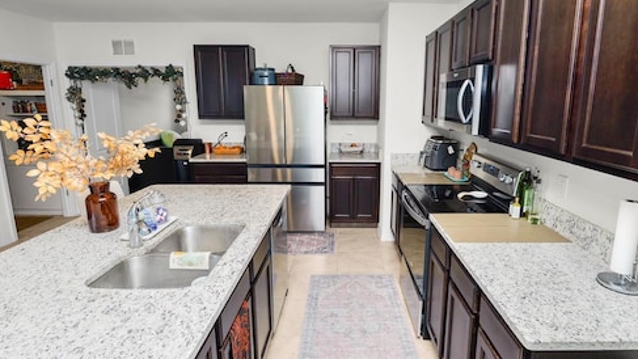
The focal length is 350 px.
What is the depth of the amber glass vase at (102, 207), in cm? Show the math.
Opposite edges: (98, 181), (105, 232)
True size ≈ 26.0 cm
Size in pixels = √((105 − 98)² + (232 − 181)²) = 51 px
Distance = focal length × true size ÷ size in pixels = 350 × 26.0 ÷ 51 = 178.4 cm
